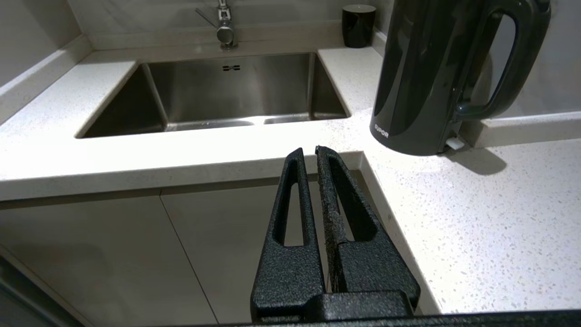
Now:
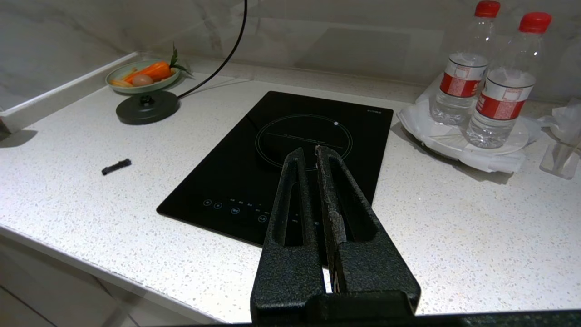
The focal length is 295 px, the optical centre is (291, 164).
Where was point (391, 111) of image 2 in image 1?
hidden
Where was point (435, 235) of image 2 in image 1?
[539, 206]
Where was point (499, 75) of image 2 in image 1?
out of view
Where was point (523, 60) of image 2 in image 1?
out of view
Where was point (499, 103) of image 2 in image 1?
out of view
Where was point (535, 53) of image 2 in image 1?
out of view
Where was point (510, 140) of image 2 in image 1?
out of view
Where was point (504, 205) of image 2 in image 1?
out of view
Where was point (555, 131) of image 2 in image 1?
out of view
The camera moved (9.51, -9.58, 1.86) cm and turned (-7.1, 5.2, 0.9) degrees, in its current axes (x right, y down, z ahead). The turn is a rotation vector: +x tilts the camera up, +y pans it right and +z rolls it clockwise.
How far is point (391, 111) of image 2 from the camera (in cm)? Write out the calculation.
Same point in image 1: hidden, so can't triangulate
Estimated depth ≈ 63.7 cm
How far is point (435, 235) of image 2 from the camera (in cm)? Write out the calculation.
Same point in image 1: (539, 206)
Lens distortion: small
With the camera's turn undone = (539, 206) rotated by (7.1, -5.2, -0.9) degrees = (495, 164)
Parallax in y = 164 − 235 = -71 px
Pixels from centre = 164 − 164 = 0 px
Depth = (focal length × move down − pixels from centre × move ahead) / parallax = (295 × (-9.58) − 0 × 1.86) / (-71) = (-2826.1 − 0) / (-71) = -2826.1 / (-71) = 39.8 cm
